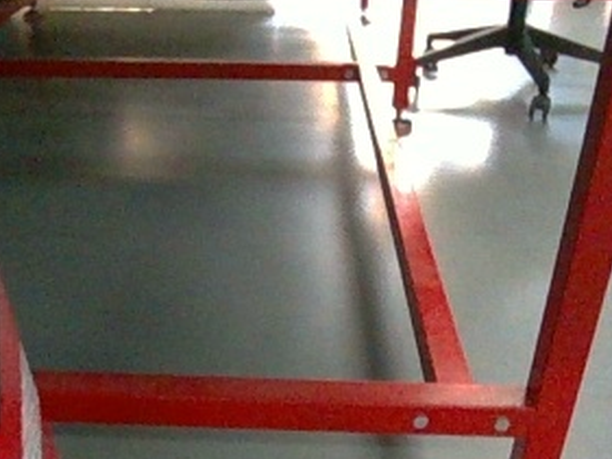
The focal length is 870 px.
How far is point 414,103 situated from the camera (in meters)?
2.484

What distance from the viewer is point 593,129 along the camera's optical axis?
0.770 m

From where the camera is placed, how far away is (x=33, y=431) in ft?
2.043

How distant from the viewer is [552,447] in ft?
2.949

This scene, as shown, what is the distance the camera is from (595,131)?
76.4 centimetres

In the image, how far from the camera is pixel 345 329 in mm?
1304

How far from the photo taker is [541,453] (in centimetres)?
90.1

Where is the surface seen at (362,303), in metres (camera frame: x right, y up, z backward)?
(0.087, -0.119, -1.390)

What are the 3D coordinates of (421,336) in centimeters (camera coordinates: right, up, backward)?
(13.4, -12.7, -103.0)

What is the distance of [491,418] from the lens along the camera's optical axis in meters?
0.878

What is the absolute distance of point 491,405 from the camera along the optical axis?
34.42 inches
